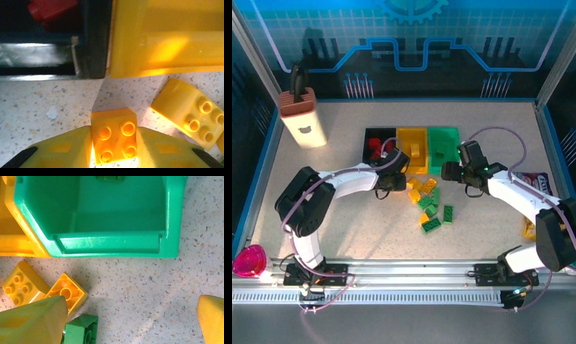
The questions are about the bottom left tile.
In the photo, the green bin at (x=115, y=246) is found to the left of the gripper.
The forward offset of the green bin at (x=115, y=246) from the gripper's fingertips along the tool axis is 0.063 m.
